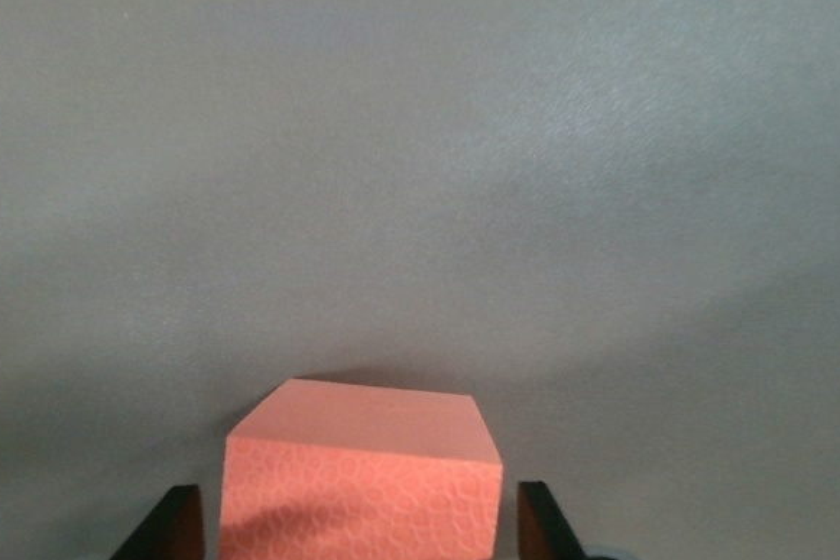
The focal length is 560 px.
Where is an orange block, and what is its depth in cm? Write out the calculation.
Pixel: (360, 499)
Opposite edges: (223, 503), (495, 524)
Size in the image = √((495 - 223)² + (524 - 503)²) = 273 px
Real size ≈ 5.8 cm
Depth = focal length · real size / size in the image = 560 · 5.8 / 273 = 11.9 cm
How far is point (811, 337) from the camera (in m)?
0.18
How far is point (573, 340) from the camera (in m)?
0.18
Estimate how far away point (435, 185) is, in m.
0.18
